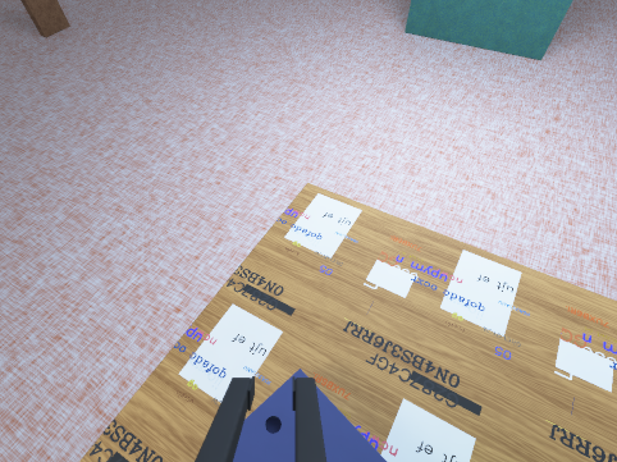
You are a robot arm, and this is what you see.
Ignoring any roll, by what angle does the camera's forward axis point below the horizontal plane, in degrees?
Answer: 50°
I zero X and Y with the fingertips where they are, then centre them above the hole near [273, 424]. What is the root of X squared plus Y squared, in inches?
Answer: 1 inch
